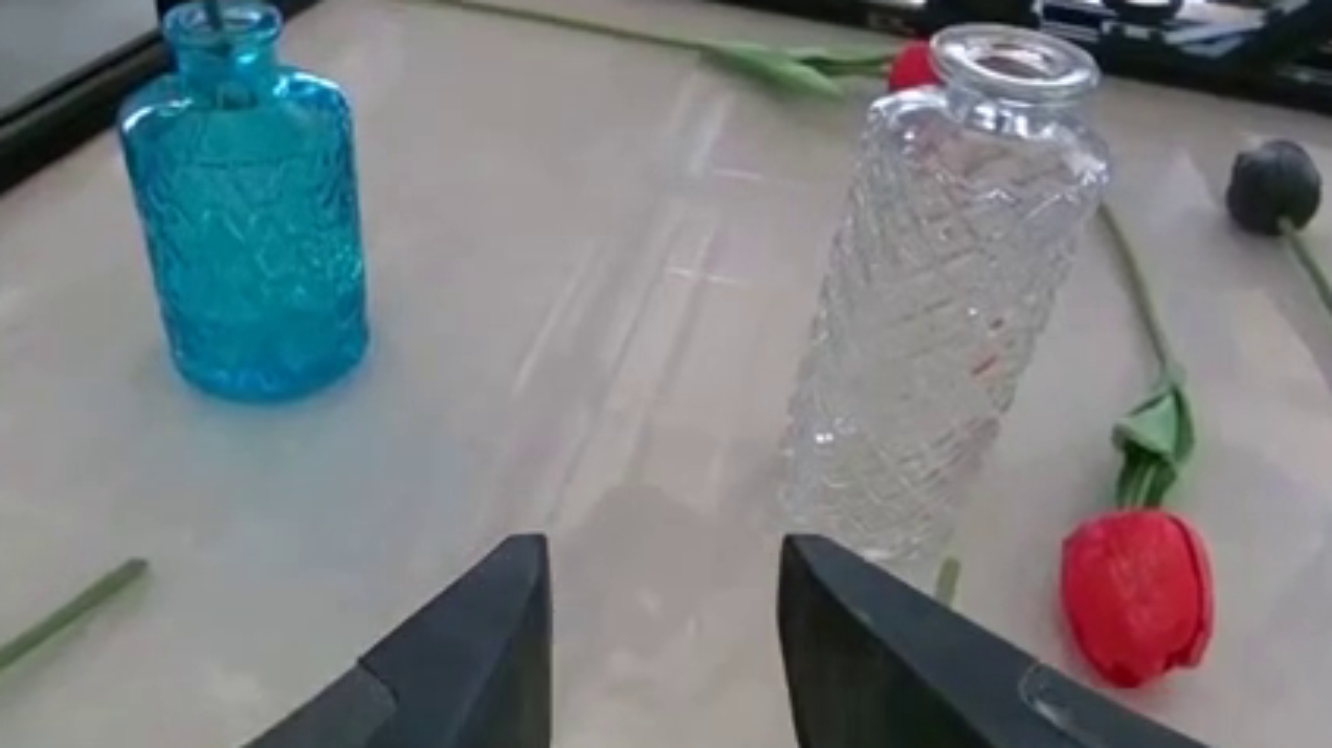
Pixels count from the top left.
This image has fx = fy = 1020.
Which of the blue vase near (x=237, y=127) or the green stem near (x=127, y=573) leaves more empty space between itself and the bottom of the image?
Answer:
The blue vase
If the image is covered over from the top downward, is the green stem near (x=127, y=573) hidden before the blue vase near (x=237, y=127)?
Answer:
No
